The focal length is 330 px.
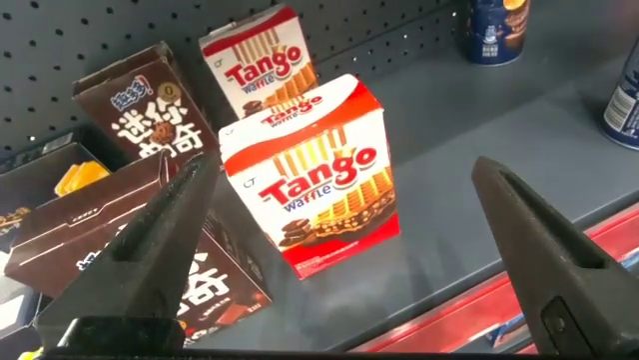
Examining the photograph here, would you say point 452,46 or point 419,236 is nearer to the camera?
point 419,236

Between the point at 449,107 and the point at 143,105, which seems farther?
the point at 449,107

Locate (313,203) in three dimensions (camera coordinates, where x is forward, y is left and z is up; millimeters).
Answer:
(223, 5, -14)

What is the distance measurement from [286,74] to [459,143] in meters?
0.195

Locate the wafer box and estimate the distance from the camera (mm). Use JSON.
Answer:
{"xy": [315, 185], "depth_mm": 213}

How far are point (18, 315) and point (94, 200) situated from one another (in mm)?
98

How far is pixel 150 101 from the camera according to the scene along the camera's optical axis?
1.019 feet

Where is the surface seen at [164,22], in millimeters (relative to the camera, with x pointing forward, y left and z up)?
(320, 154, 158)

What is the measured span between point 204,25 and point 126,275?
33.0cm

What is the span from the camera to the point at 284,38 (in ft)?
1.050

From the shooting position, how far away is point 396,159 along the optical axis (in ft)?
1.134

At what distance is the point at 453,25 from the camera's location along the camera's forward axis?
440mm

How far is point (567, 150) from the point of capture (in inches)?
11.87

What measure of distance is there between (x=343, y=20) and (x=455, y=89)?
0.516ft

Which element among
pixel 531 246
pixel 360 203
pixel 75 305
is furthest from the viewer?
pixel 360 203

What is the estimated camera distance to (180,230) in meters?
0.090

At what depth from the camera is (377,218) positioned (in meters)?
0.261

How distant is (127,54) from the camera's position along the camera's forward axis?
0.323 meters
